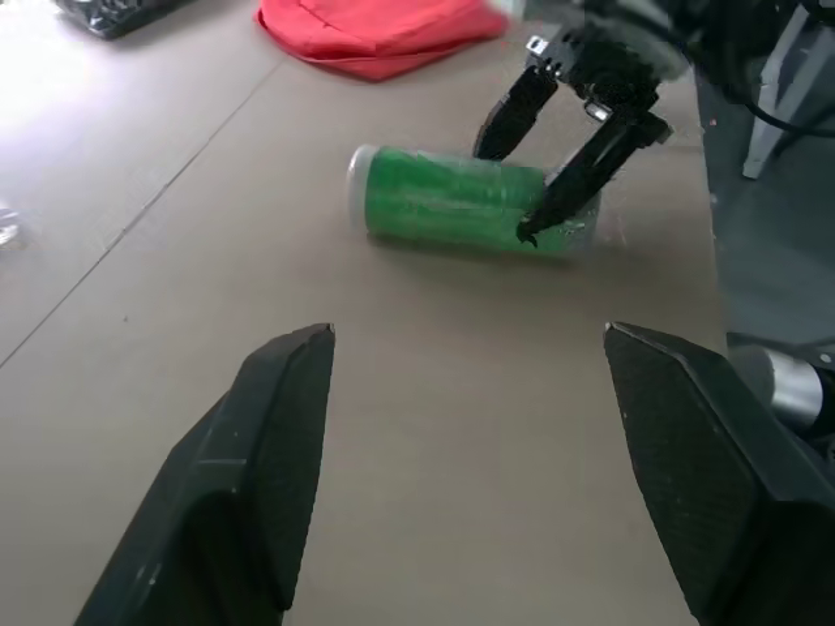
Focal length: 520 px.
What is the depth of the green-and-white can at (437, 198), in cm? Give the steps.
True size ≈ 13.6 cm
Opposite edges: (349, 187), (595, 219)
Apparent size = √((595 − 349)² + (219 − 187)²) = 248 px
Distance = focal length × true size ÷ apparent size = 520 × 13.6 ÷ 248 = 28.5 cm
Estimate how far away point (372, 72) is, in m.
0.443
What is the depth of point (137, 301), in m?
0.292
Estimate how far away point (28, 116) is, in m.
0.415
